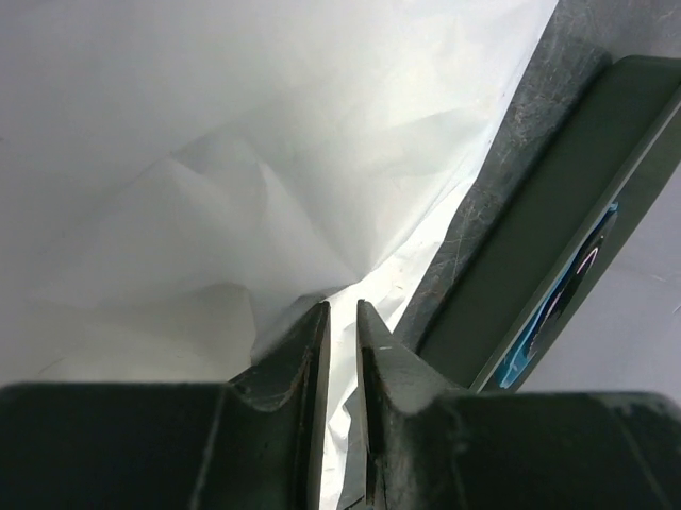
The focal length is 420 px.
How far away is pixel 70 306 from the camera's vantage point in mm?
120

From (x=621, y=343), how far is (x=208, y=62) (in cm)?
93.7

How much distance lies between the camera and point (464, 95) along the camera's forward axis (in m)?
0.178

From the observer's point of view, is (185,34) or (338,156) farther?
(338,156)

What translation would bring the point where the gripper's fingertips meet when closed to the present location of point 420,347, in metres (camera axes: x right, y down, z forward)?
(0.064, 0.058, 0.201)

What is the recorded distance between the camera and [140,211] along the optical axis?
0.120m

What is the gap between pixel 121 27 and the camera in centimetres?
9.4

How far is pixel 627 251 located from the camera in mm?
809

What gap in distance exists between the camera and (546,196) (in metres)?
0.305

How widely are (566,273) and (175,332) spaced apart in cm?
27.7

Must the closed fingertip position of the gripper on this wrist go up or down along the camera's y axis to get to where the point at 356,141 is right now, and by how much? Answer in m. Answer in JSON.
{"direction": "up", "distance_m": 0.063}

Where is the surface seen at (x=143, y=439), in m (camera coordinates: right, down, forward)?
(-0.015, 0.014, 0.031)

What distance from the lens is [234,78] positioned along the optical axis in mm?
118

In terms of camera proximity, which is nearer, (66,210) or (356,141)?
(66,210)

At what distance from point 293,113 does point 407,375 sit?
95mm

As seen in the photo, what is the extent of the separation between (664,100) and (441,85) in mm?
202

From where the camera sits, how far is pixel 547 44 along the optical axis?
0.237 metres

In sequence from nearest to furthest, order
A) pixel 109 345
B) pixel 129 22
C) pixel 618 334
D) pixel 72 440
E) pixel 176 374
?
pixel 72 440
pixel 129 22
pixel 109 345
pixel 176 374
pixel 618 334

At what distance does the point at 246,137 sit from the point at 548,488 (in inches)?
4.89

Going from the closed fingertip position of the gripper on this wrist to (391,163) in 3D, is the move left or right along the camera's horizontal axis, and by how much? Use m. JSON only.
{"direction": "right", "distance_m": 0.020}

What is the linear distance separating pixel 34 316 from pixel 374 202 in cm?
12.1

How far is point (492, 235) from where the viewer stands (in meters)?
0.329

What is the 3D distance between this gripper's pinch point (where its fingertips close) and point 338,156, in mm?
57

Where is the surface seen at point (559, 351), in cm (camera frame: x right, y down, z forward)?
(45.0, 20.0, 87.5)

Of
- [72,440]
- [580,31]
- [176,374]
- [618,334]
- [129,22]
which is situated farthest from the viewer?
[618,334]

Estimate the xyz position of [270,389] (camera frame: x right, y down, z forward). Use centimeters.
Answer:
(-1.3, 2.3, 7.3)

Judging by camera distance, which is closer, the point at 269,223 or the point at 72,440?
the point at 72,440
